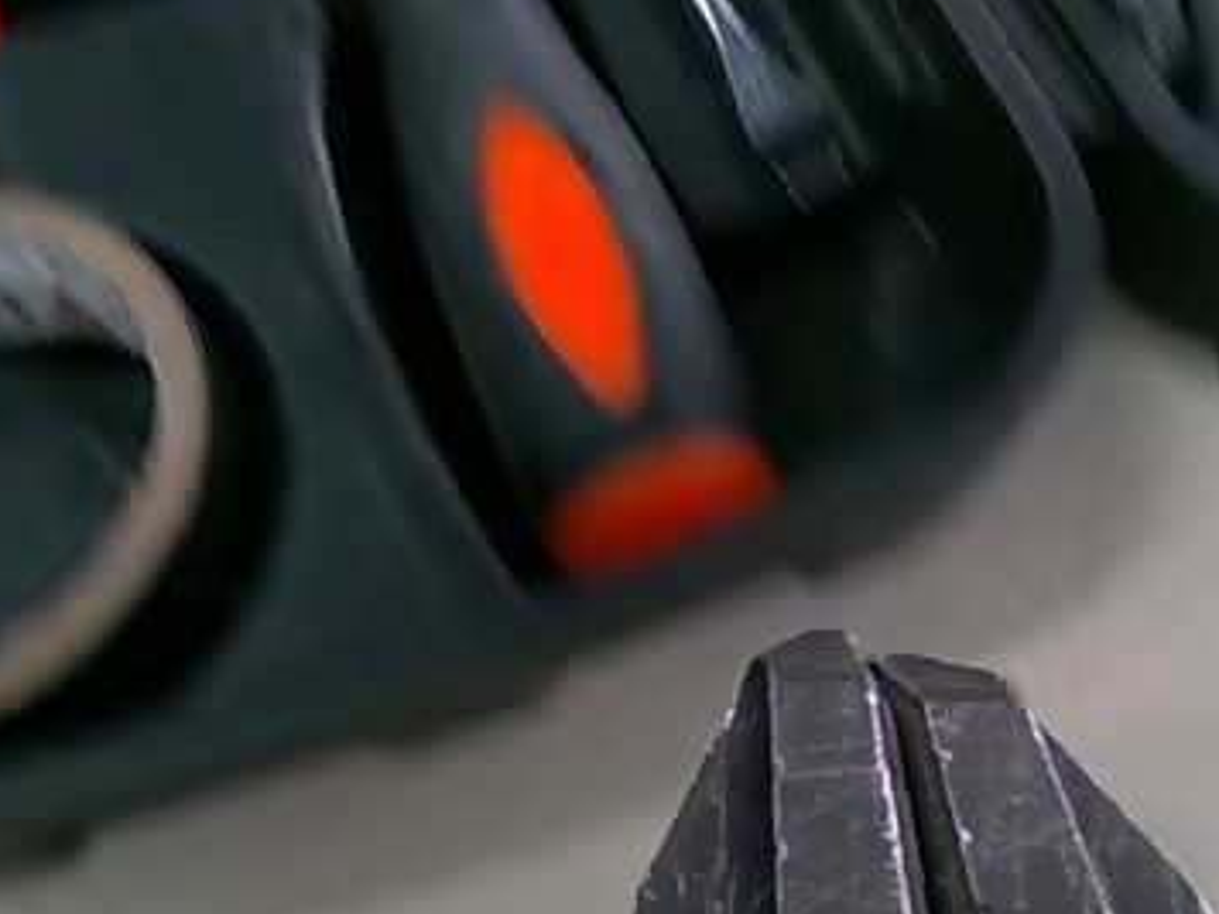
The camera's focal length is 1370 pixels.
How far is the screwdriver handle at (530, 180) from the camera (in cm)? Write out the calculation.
Real span ≈ 2.3 cm
Edges: (414, 230), (632, 138)
Span in the image = √((632 - 414)² + (230 - 138)²) = 237 px
Depth = focal length × real span / span in the image = 1370 × 2.3 / 237 = 13.3 cm
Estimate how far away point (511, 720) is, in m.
0.13
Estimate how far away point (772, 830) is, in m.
0.07
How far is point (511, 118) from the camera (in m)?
0.13
